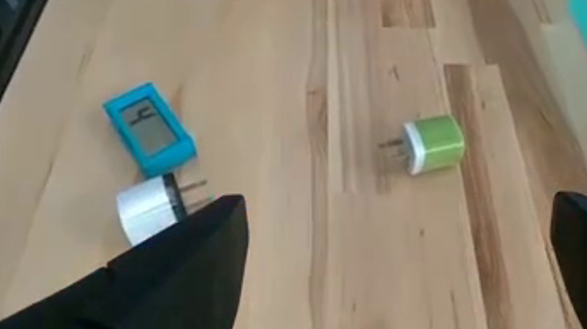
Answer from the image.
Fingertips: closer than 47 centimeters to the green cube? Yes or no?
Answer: Yes
